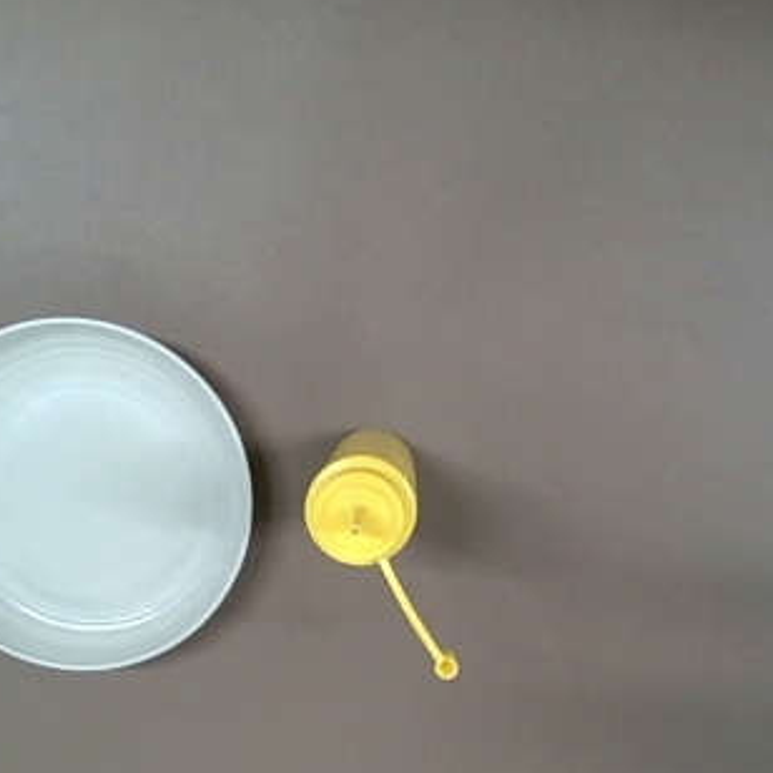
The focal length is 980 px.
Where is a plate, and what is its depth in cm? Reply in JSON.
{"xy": [71, 470], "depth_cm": 55.1}
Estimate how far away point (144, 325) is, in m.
0.542
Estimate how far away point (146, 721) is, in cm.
57.9
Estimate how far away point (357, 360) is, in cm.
54.1
